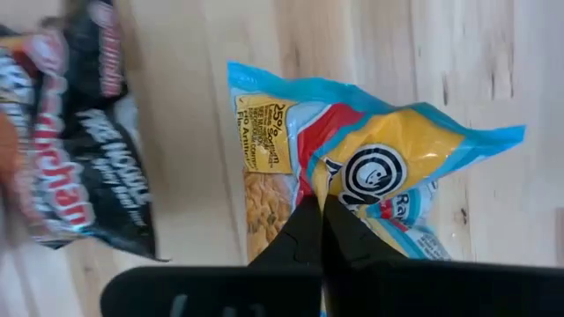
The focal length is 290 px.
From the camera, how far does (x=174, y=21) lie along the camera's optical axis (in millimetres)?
172

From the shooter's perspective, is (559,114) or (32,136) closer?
(32,136)

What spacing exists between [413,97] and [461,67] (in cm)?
3.0

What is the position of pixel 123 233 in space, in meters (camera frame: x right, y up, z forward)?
(-0.077, -0.036, 0.136)

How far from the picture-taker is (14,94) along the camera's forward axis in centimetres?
14.1

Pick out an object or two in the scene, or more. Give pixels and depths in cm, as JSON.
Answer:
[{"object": "blue-yellow packet", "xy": [388, 167], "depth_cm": 10.2}, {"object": "dark packet", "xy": [71, 167], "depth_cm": 12.7}]

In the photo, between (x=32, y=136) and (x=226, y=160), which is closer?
(x=32, y=136)

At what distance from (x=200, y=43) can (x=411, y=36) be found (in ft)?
0.408

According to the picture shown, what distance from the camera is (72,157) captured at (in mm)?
127

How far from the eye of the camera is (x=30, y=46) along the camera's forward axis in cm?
13.0

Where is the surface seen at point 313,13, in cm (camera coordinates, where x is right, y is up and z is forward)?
(1.8, 8.5, 16.4)

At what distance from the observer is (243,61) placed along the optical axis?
17.2 centimetres

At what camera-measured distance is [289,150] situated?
10.7 centimetres

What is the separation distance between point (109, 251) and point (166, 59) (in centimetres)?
14.1

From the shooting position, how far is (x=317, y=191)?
0.100 meters

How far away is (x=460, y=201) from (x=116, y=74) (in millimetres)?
203

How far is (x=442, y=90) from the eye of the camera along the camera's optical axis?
0.163m

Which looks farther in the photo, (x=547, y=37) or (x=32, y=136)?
(x=547, y=37)
